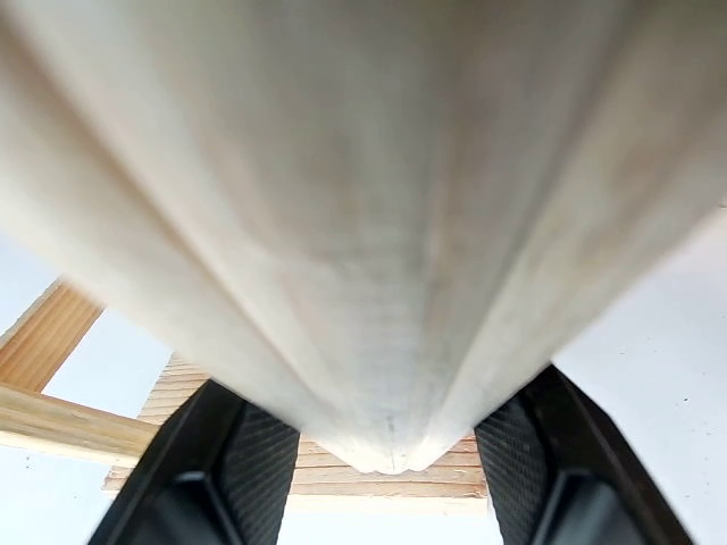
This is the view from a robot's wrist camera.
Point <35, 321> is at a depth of 5 inches.
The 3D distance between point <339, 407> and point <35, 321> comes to 6 inches.
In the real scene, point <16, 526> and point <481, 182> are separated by 13 inches, point to point.
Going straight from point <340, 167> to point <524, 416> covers 2 inches.
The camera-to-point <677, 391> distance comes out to 8 inches.
